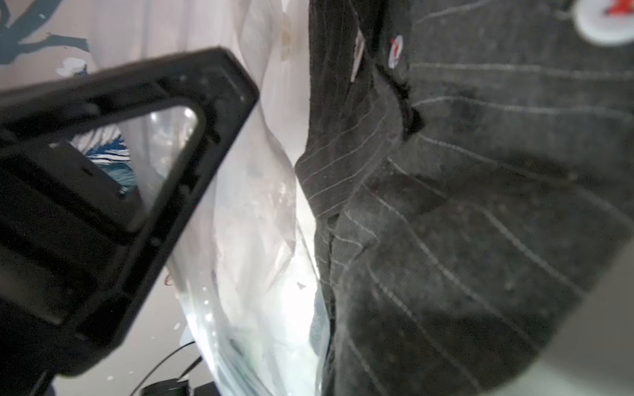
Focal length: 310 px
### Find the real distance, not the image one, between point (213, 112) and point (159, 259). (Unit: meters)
0.037m.

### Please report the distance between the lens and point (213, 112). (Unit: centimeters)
7.9cm.

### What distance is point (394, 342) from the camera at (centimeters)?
7.3cm.

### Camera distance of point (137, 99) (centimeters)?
7.9cm.

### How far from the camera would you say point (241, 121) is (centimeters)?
8.0cm.

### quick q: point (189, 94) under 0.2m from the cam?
Yes.

